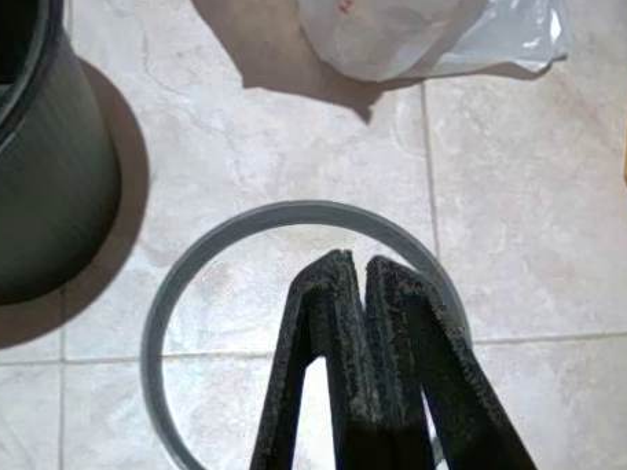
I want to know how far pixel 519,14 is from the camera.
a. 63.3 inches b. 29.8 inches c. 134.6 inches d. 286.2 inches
b. 29.8 inches
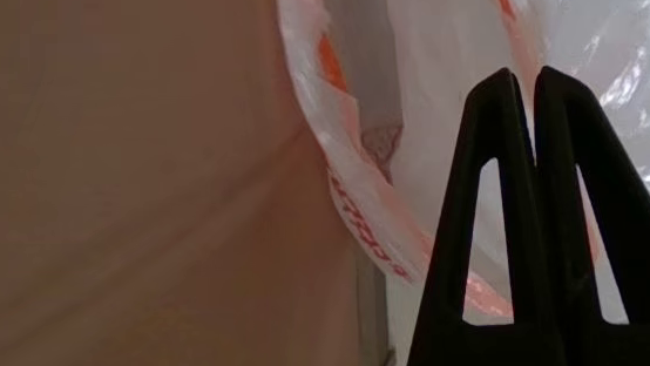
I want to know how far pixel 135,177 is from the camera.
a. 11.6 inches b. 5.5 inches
a. 11.6 inches
